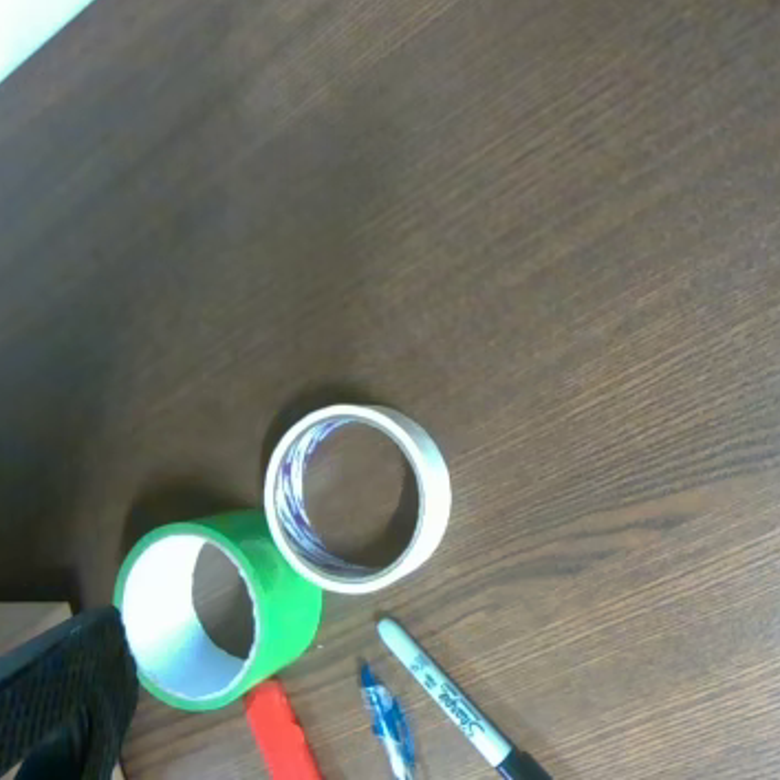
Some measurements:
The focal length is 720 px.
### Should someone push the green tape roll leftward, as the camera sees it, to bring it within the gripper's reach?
no

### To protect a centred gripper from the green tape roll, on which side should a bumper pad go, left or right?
left

